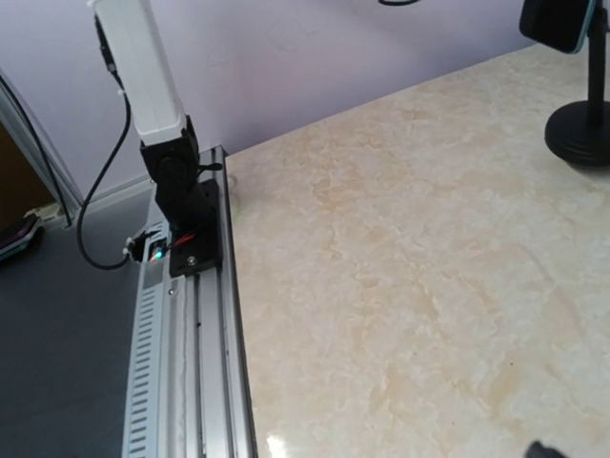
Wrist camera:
Depth comparison between the spot at pixel [210, 355] and the spot at pixel [436, 380]: which is farther?
spot at pixel [210, 355]

If I'm looking through this camera, how far away is the spot at pixel [324, 34]? Answer in cm. Digits only.
76.1

What's the distance to the spot at pixel [24, 227] from the camera position? Answer in cm. Digits only.
77.6

Pick the farther one: the spot at pixel [568, 432] or the spot at pixel [15, 225].
spot at pixel [15, 225]

Give me the range from the camera to the spot at pixel [228, 192]. Answer in cm. Digits only.
72.2

Estimate, in the real 3D scene, the distance from the spot at pixel [436, 380] to the spot at pixel [24, 227]. Answer in cm. Digits only.
72.0

